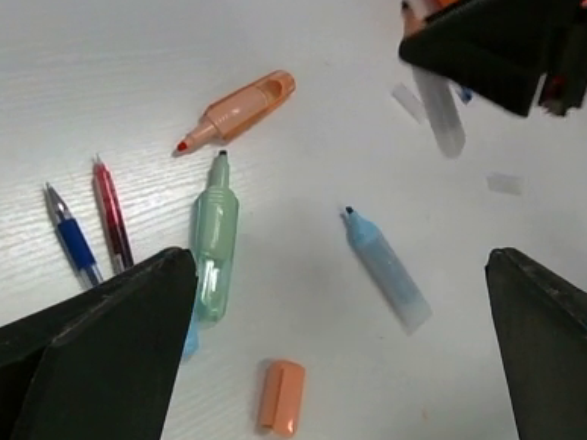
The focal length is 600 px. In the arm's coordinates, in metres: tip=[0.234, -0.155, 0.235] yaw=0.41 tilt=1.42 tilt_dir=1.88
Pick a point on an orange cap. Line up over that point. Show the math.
Orange cap: at (282, 398)
Spot straight below the gripper: (125, 395)
Offset right in the picture ≈ 0.087 m
Offset up in the picture ≈ 0.006 m
Picture right, in the arm's axes = (cos(yaw), sin(yaw)) = (cos(0.41), sin(0.41)) = (0.917, 0.399)
Picture up, in the arm's axes = (-sin(yaw), cos(yaw)) = (-0.399, 0.917)
Move = offset right × picture right + offset up × picture up = 0.087 × (0.917, 0.399) + 0.006 × (-0.399, 0.917) = (0.077, 0.040) m
New position = tip + move = (0.234, -0.155) + (0.077, 0.040) = (0.311, -0.115) m
Distance to move = √(0.077² + 0.040²) = 0.087 m
Lined up before the move (within 0.02 m)? 0.087 ≥ 0.02, so no
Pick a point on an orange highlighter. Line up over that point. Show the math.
Orange highlighter: at (228, 117)
Spot straight below the gripper: (125, 395)
Offset right in the picture ≈ 0.032 m
Offset up in the picture ≈ 0.184 m
Picture right, in the arm's axes = (cos(yaw), sin(yaw)) = (cos(0.41), sin(0.41)) = (0.917, 0.399)
Picture up, in the arm's axes = (-sin(yaw), cos(yaw)) = (-0.399, 0.917)
Move = offset right × picture right + offset up × picture up = 0.032 × (0.917, 0.399) + 0.184 × (-0.399, 0.917) = (-0.044, 0.181) m
New position = tip + move = (0.234, -0.155) + (-0.044, 0.181) = (0.190, 0.026) m
Distance to move = √((-0.044)² + 0.181²) = 0.186 m
Lined up before the move (within 0.02 m)? 0.186 ≥ 0.02, so no
